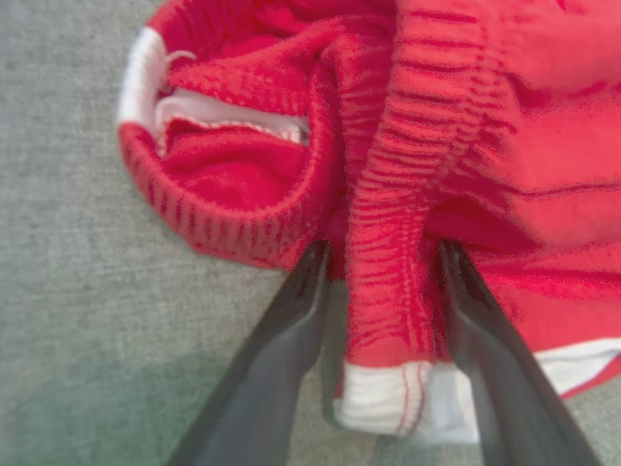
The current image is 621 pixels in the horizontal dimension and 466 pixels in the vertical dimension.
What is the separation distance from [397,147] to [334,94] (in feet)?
0.08

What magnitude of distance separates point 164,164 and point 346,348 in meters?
0.06

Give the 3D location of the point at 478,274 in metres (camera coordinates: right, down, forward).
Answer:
(0.037, 0.009, 0.084)

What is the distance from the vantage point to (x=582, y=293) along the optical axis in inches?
4.05

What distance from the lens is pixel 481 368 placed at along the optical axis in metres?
0.07

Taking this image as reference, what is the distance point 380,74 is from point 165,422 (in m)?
0.08

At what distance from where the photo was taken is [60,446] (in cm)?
7.4

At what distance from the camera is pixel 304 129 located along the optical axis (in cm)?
9.6

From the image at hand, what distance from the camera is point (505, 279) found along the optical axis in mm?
100

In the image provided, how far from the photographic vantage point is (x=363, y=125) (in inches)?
3.34

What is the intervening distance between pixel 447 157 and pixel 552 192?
30mm

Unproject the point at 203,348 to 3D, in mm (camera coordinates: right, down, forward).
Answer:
(-21, 23, 84)

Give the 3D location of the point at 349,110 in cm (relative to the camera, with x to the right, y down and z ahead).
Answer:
(0.9, -2.6, 8.5)

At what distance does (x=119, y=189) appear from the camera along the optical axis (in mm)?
88

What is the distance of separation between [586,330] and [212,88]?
0.12 meters

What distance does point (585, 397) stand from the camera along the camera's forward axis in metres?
0.10

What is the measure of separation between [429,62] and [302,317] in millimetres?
55

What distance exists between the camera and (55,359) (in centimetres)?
7.8

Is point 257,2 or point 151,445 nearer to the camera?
point 151,445
